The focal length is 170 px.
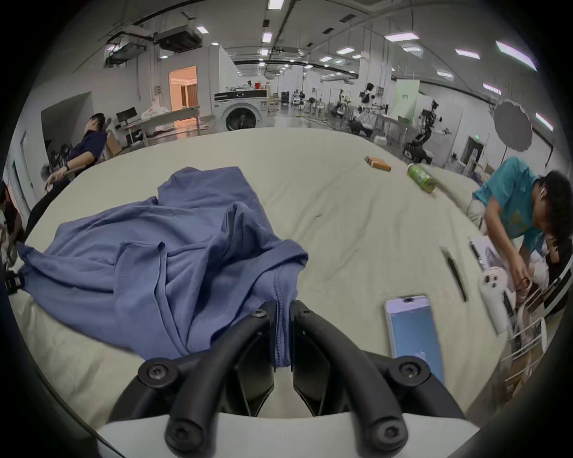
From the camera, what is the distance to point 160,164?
45.7cm

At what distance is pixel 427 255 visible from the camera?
8.84 inches

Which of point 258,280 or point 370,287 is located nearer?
point 258,280

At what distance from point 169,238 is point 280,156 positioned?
0.40m

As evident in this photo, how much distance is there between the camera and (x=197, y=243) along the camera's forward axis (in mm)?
167

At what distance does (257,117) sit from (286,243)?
1.98 meters

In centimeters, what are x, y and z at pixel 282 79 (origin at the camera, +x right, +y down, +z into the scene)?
(-18.3, -613.5, 515.1)

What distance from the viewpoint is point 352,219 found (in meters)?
0.28

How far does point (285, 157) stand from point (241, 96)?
1.61 m

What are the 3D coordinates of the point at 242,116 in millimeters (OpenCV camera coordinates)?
(-504, -1296, 1631)

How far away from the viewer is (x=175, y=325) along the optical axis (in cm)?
11.1

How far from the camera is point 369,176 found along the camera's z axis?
0.43m

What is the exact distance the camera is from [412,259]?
22.0 centimetres

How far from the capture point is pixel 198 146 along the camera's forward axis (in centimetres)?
57.9

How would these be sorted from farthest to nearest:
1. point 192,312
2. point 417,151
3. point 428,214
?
point 417,151, point 428,214, point 192,312

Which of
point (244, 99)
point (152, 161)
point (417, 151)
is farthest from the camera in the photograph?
point (417, 151)

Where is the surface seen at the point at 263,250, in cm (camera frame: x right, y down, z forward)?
(-2.3, 2.1, 16.5)

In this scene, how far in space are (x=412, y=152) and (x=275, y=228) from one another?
13.425ft

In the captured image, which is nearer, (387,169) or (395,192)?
(395,192)

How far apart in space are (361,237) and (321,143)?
0.52m

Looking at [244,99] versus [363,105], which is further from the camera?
[363,105]

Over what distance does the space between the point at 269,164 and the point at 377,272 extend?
0.36 metres

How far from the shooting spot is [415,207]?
0.33m
